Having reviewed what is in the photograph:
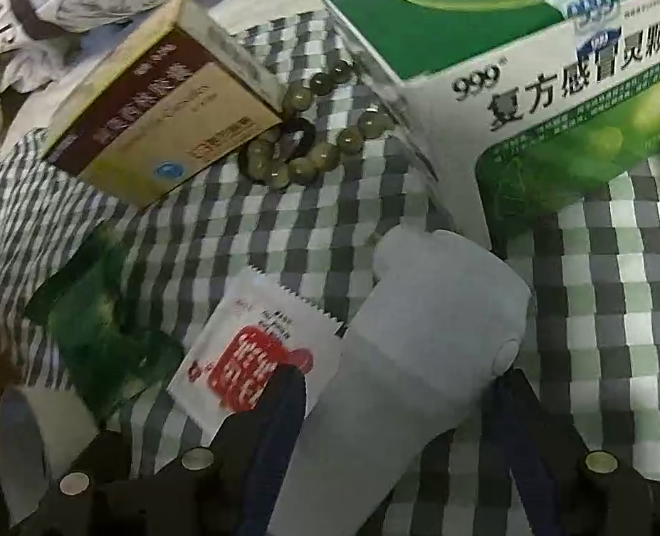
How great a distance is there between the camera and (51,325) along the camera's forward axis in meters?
0.178

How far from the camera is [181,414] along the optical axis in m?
0.162

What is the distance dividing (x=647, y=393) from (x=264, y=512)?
108 millimetres

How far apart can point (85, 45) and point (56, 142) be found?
397 mm

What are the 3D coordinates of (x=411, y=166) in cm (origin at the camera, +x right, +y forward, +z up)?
(3.1, 16.6, 4.0)

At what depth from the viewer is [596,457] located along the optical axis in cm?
6.8

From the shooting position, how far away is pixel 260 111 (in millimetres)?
185

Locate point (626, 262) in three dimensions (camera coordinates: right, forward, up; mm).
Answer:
(93, 116, 2)

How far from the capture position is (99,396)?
172 mm

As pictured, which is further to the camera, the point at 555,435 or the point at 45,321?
the point at 45,321

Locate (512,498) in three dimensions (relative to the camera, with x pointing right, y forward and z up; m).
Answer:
(0.050, 0.105, -0.066)

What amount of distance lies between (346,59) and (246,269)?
119 millimetres

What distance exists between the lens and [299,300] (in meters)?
0.161

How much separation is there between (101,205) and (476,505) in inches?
10.06

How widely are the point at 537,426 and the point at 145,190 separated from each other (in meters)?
0.211

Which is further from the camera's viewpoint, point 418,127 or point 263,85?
point 263,85

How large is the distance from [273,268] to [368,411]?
83 mm

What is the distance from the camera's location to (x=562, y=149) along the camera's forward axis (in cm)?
10.3

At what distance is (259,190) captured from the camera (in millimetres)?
197

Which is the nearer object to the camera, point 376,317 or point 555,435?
point 555,435

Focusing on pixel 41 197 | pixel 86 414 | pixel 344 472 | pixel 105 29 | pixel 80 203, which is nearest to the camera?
pixel 344 472

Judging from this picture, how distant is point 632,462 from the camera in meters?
0.094

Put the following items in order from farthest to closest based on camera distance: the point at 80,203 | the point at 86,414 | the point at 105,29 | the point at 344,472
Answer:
the point at 105,29
the point at 80,203
the point at 86,414
the point at 344,472
